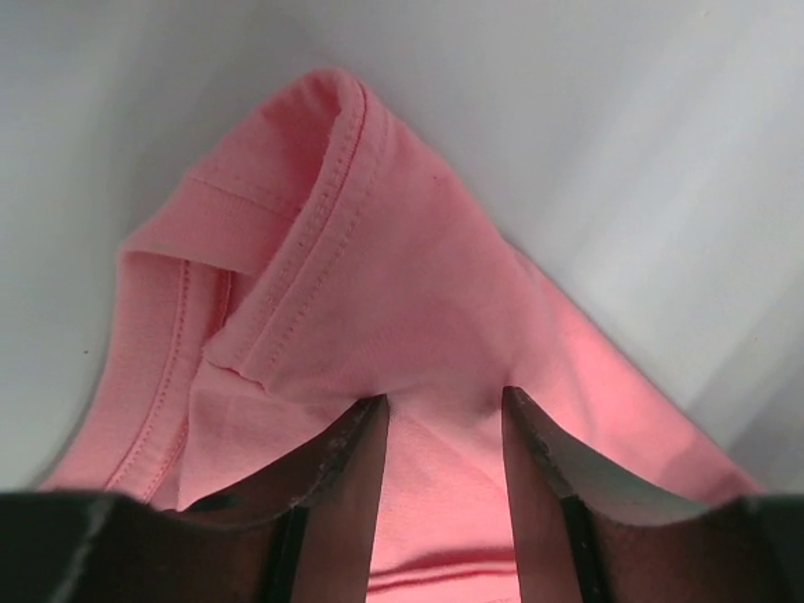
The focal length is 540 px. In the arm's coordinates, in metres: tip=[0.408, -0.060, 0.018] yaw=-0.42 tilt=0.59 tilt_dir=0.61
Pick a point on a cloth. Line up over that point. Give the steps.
Cloth: at (321, 268)
Where the gripper would land: (436, 393)
Gap right in the picture ≈ -0.029 m
Gap up in the picture ≈ 0.042 m
Picture right, in the arm's axes = (cos(yaw), sin(yaw)) = (cos(-0.42), sin(-0.42)) = (0.913, -0.408)
Picture up, in the arm's axes = (-sin(yaw), cos(yaw)) = (0.408, 0.913)
Move = gap right × picture right + gap up × picture up = -0.029 × (0.913, -0.408) + 0.042 × (0.408, 0.913) = (-0.009, 0.050) m
Target = tip + move = (0.408, -0.060) + (-0.009, 0.050) = (0.399, -0.010) m
Distance to move = √((-0.009)² + 0.050²) = 0.051 m
Already lined up (within 0.02 m)? 0.051 ≥ 0.02, so no
